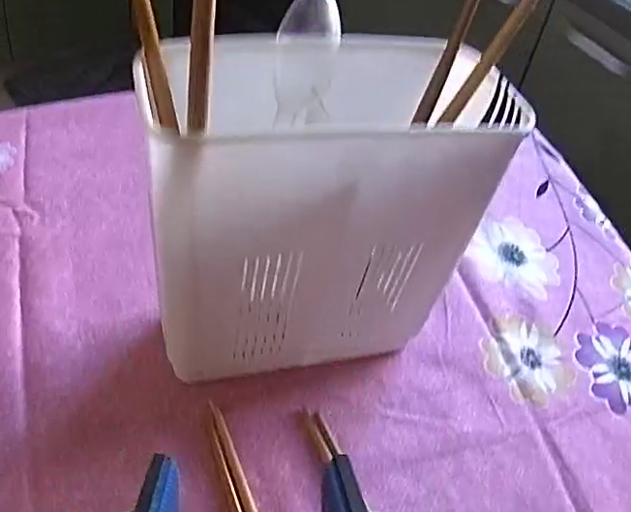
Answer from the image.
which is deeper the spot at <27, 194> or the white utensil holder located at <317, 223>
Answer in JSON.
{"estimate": "spot at <27, 194>"}
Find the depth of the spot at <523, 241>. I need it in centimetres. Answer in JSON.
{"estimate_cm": 41.3}
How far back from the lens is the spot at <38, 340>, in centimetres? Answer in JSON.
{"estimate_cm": 29.4}
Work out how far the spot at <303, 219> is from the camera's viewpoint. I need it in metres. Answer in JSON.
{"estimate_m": 0.217}
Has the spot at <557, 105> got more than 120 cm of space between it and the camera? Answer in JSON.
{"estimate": false}
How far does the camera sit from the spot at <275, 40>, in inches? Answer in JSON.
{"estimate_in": 8.8}
